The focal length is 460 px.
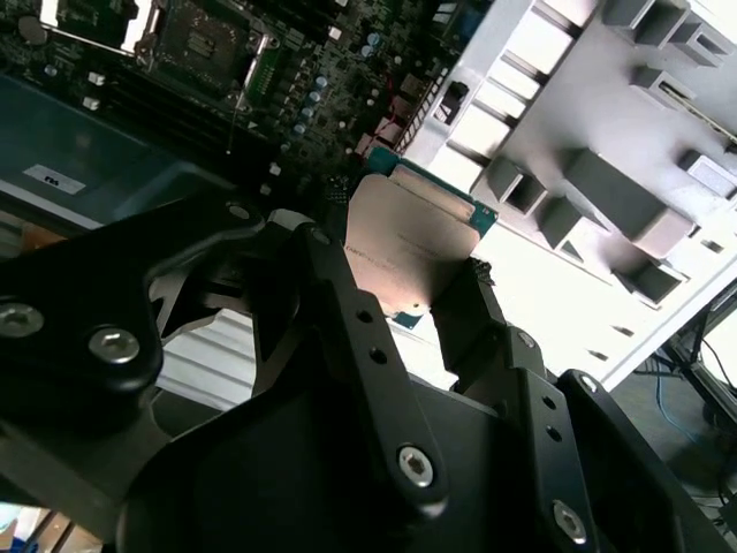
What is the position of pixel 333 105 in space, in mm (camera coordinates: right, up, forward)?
(-26, 134, 363)

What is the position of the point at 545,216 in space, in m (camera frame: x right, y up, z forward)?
(0.166, 0.054, 0.423)

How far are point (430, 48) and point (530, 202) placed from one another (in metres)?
0.146

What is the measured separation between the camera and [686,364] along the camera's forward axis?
113.7 centimetres

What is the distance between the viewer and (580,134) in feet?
1.263

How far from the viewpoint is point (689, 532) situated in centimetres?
7.9

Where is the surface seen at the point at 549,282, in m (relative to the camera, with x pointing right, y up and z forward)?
(0.188, -0.009, 0.468)

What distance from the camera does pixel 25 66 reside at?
1.159 ft

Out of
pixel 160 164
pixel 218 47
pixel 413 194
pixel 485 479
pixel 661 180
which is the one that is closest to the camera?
pixel 485 479

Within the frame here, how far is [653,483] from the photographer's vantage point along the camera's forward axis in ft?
0.285

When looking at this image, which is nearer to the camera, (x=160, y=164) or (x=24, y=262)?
(x=24, y=262)

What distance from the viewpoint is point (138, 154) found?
14.14 inches

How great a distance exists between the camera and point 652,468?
91 mm

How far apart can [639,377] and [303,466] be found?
6.146ft

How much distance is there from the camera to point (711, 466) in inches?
72.72

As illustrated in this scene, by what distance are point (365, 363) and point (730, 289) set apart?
144.0cm

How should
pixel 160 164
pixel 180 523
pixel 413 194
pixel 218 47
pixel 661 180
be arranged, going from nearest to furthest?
pixel 180 523
pixel 413 194
pixel 218 47
pixel 160 164
pixel 661 180

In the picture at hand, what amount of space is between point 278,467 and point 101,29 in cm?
39.5

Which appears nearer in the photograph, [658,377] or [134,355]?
[134,355]

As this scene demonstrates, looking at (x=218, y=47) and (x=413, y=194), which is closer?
(x=413, y=194)

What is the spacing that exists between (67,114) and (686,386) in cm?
197.4

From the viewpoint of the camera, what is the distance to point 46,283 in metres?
0.067

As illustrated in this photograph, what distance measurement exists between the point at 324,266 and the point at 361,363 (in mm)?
29
